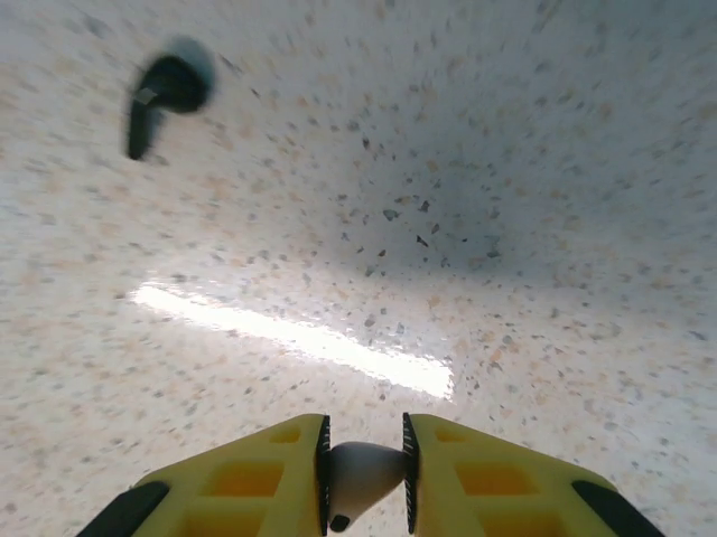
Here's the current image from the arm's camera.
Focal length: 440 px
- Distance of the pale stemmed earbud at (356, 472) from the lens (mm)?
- The pale stemmed earbud at (356, 472) sits about 85 mm away.
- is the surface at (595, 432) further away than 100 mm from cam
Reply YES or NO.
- YES
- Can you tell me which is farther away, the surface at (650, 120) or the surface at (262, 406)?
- The farther one is the surface at (262, 406).
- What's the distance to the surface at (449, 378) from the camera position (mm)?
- Roughly 141 mm.
